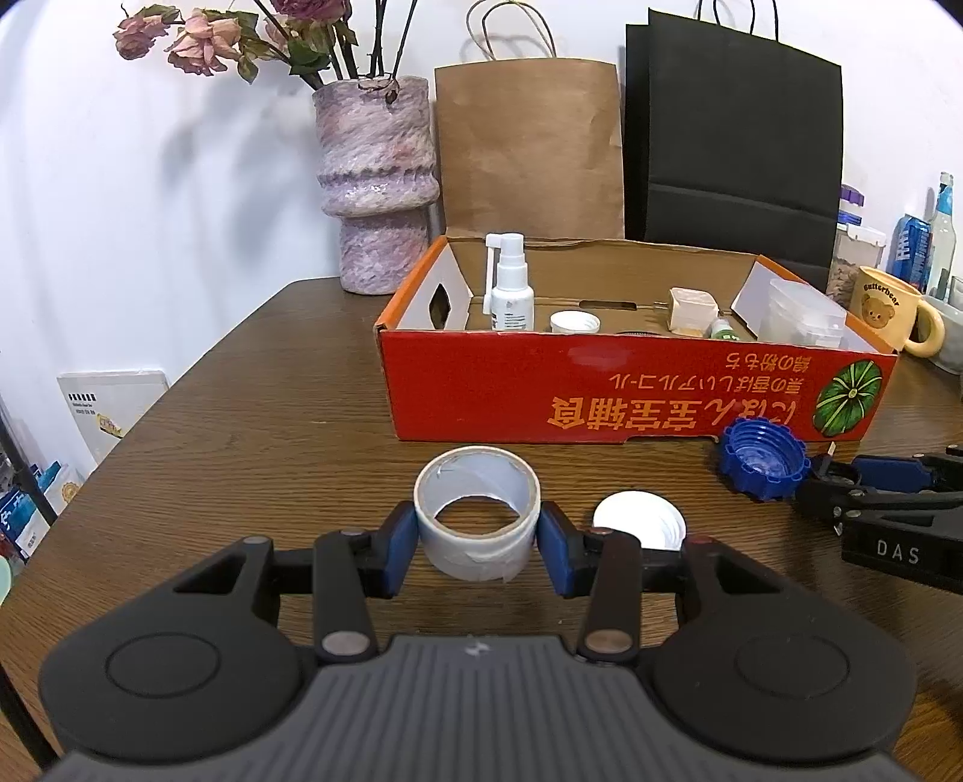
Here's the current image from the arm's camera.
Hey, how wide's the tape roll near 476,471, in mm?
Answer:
Probably around 39 mm.
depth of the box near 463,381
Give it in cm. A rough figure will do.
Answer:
It's 23 cm away.
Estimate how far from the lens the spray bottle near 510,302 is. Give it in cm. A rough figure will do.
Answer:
Estimated at 29 cm.
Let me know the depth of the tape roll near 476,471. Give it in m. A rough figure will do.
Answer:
Estimated at 0.17 m.
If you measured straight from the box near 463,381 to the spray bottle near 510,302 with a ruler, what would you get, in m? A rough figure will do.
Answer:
Best guess: 0.08 m.
